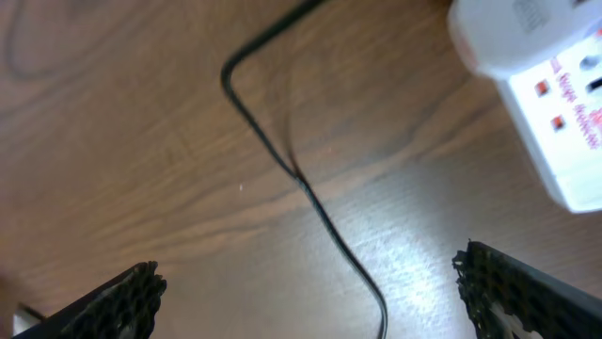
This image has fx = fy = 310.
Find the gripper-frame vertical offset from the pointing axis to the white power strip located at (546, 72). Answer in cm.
up: 5.0 centimetres
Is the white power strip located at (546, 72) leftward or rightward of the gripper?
right
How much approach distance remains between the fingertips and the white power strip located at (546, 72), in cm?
10.3 centimetres
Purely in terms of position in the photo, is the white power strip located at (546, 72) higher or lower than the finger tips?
higher
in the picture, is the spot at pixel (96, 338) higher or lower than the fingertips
lower
